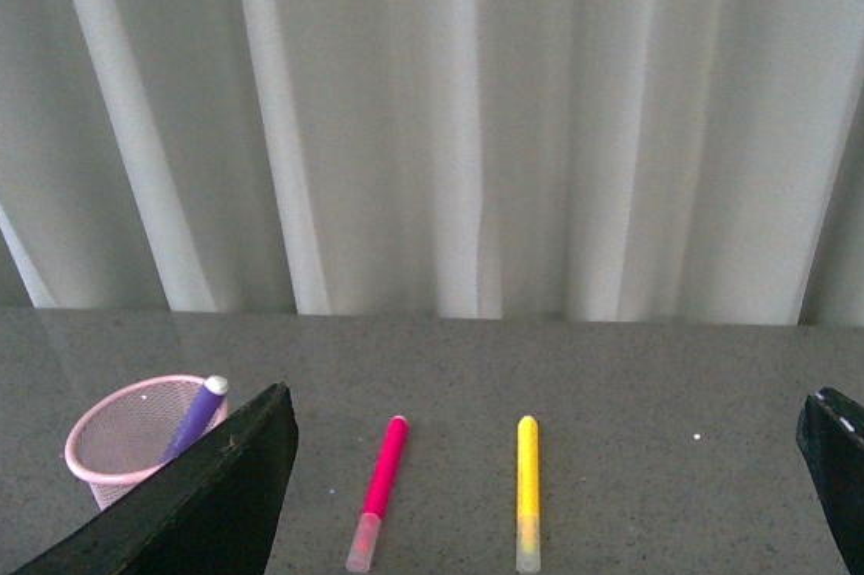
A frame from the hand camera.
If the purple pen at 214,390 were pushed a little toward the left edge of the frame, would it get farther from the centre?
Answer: yes
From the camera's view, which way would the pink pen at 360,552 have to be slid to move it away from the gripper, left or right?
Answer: left
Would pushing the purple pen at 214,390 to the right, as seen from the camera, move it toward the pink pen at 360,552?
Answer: yes
